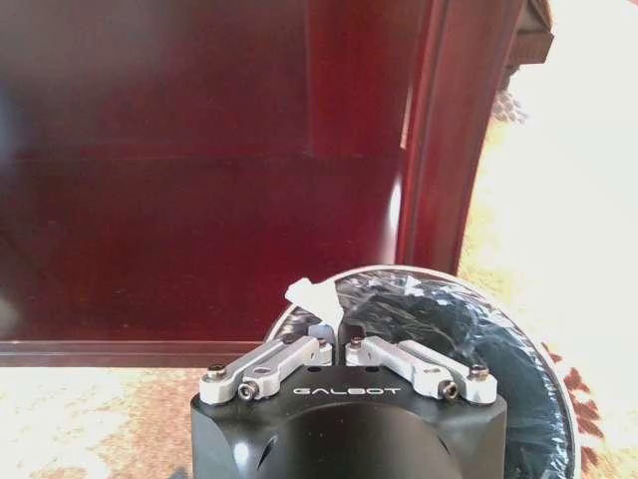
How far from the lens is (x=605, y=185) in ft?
2.886

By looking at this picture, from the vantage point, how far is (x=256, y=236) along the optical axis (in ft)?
2.238

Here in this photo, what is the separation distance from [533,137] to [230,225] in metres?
0.834

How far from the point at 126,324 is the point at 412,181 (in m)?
0.449

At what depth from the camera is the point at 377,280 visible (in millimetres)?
364

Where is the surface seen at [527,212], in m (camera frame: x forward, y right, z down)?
(0.826, 0.454, -0.065)

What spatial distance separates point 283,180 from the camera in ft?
2.577

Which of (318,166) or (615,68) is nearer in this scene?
(318,166)

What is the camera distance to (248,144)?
2.672 ft

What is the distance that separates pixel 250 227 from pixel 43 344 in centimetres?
36.2

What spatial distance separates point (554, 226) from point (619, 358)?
0.964 feet

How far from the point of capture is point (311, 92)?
73.9 centimetres

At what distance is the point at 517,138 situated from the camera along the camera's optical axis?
1024 mm

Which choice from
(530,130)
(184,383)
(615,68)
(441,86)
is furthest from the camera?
(615,68)

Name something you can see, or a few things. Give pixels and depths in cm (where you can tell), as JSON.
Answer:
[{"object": "trash bin", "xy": [469, 319], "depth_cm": 34.7}, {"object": "white paper scrap", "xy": [304, 293]}]

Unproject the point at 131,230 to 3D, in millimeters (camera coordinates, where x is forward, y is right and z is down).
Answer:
(701, -330, -23)

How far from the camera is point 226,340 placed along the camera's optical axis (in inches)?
21.47

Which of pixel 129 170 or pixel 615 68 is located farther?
pixel 615 68
